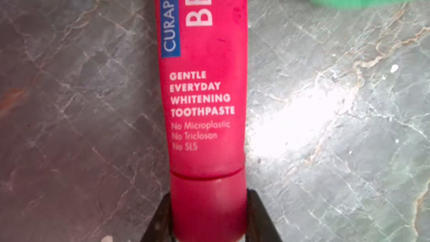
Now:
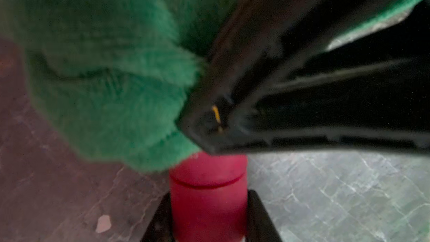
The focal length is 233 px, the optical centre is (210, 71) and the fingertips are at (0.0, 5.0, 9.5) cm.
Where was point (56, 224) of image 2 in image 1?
out of view
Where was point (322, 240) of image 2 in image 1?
out of view
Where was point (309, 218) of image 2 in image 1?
[299, 239]
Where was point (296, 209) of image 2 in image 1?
[287, 230]
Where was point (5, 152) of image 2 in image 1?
[17, 175]
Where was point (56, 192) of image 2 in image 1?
[63, 213]
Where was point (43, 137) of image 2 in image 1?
[54, 162]
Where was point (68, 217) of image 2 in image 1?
[73, 238]
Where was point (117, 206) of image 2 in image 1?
[120, 227]
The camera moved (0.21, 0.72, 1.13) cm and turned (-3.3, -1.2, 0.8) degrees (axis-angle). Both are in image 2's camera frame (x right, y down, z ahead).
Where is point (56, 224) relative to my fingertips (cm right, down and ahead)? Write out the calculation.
In image 1: out of view, so can't triangulate
Depth by eye ≈ 10.3 cm
Right of the camera ≈ -6.8 cm
Down from the camera ≈ 6.4 cm
From the fingertips = (right, down, depth) - fingertips = (-6.8, 6.4, 10.3) - (0.0, 5.0, 9.5) = (-6.8, 1.4, 0.8) cm
Would the fingertips close on that exact spot? no
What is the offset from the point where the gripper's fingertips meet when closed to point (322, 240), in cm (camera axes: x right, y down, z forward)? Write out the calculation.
In image 1: out of view, so can't triangulate
Depth by eye ≈ 11.0 cm
Right of the camera ≈ 5.3 cm
Down from the camera ≈ 7.5 cm
From the fingertips = (right, down, depth) - fingertips = (5.3, 7.5, 11.0) - (0.0, 5.0, 9.5) = (5.3, 2.5, 1.5) cm
Would the fingertips close on that exact spot? no
